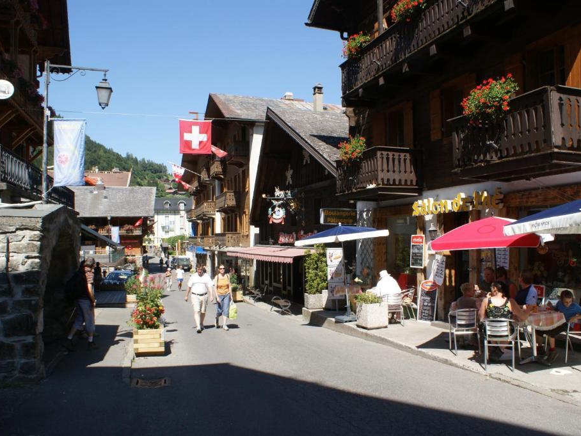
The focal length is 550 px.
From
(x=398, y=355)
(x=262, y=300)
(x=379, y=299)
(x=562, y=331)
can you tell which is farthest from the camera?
(x=262, y=300)

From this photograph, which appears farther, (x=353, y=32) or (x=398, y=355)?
(x=353, y=32)

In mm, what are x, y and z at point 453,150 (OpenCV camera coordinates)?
(3724, -1537, 12440)

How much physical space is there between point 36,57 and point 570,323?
23.3 meters

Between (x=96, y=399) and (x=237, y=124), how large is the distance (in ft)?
107

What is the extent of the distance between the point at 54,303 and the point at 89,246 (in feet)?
103

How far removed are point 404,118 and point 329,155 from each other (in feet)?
14.6

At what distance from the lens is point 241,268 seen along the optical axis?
3882 cm

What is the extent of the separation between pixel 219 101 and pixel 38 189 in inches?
757

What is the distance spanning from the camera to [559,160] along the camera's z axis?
9.57 meters

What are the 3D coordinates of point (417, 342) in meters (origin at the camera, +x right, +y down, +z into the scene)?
(2.71, 2.64, 11.60)

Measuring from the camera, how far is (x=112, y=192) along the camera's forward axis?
59.6m

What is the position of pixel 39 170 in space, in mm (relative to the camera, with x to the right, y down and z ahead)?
(-9490, -1795, 20917)

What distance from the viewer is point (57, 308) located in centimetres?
1210

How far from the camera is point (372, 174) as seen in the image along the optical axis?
15350mm

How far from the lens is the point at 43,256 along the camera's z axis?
28.2 ft

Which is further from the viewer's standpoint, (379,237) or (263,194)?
(263,194)

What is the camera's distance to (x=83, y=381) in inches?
343

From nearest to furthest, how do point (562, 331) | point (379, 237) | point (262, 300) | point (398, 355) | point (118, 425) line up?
point (118, 425) → point (562, 331) → point (398, 355) → point (379, 237) → point (262, 300)

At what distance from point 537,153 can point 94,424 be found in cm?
846

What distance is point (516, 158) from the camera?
1043 cm

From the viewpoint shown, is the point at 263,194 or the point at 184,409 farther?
the point at 263,194

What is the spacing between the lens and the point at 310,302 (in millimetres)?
18694
